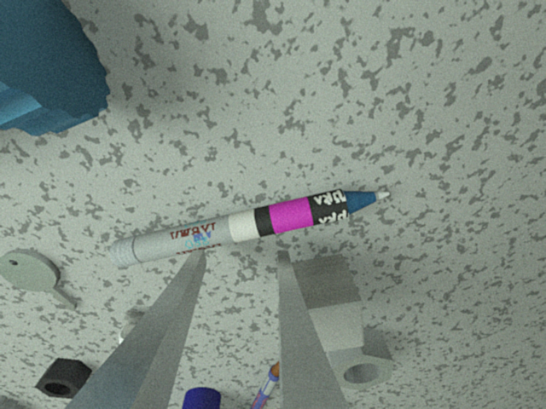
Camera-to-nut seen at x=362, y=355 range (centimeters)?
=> ~15.0 centimetres
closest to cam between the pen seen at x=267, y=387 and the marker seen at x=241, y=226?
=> The marker
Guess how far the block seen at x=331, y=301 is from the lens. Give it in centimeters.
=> ~11.1 centimetres
